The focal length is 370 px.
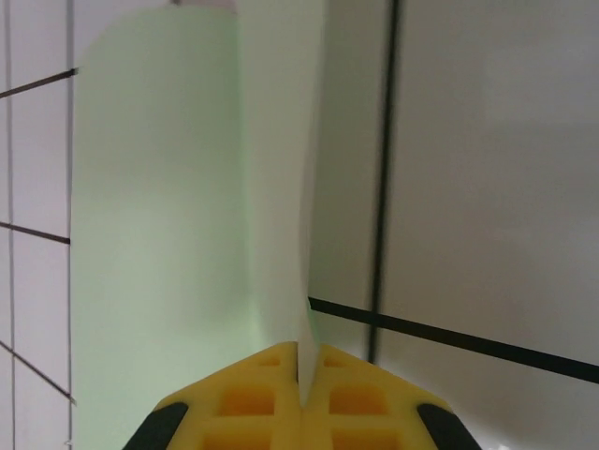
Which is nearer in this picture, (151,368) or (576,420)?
(576,420)

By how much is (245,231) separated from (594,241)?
10.5 cm

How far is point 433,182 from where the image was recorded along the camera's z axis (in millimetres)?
99

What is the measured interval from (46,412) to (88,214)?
6.13 inches

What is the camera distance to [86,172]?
211 mm

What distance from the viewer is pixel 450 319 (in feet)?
0.32

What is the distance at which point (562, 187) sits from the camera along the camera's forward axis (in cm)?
8.2

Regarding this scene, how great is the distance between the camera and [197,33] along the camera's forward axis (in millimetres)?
152

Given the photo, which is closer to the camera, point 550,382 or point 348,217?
point 550,382

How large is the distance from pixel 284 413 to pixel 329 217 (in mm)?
67

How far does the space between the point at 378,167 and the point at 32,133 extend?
0.850 feet

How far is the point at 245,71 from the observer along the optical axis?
5.45 inches

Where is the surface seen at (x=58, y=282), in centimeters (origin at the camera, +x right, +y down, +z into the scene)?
(-15.6, 3.6, 23.8)

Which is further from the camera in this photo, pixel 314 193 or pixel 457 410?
pixel 314 193

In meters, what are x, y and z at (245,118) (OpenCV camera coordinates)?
(-0.020, -0.041, 0.140)

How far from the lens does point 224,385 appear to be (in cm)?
7.1

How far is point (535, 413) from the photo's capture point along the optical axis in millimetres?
87
